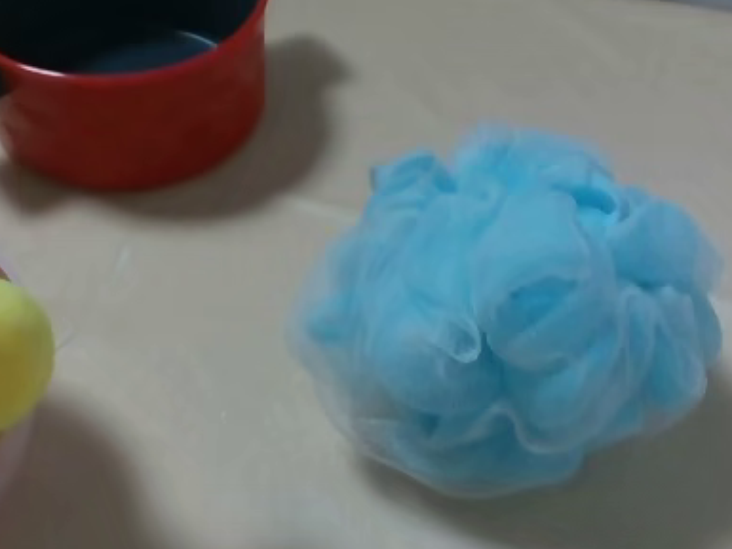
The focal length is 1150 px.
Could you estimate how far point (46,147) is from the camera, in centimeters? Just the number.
53.2
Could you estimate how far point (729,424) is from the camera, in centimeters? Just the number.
47.0
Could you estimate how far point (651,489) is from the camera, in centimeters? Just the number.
44.7
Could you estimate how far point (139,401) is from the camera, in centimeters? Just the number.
46.4
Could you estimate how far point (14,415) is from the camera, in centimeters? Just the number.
31.4
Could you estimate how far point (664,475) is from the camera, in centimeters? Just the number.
45.1
